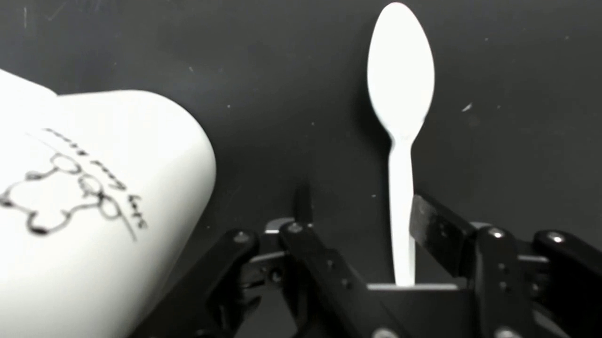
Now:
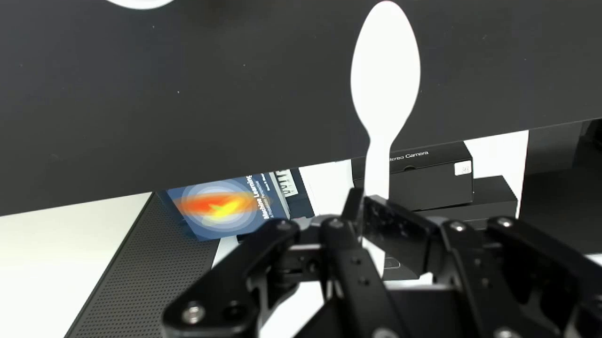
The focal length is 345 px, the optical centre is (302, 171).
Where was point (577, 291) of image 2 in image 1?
on the gripper
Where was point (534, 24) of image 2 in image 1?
out of view
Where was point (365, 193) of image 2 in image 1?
moved
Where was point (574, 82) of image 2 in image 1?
out of view
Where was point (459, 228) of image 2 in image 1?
on the gripper
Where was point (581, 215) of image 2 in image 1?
out of view
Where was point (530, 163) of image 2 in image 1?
out of view
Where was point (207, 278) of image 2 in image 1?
on the gripper
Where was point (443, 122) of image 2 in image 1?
out of view
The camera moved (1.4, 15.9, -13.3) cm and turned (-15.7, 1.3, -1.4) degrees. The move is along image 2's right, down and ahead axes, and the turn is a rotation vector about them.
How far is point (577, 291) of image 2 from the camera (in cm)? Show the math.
Match in image 1: it moves with the camera, so can't triangulate
Depth ≈ 9.3 cm
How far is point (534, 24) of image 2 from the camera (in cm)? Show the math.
Match in image 1: out of view, so can't triangulate
Depth ≈ 32.9 cm
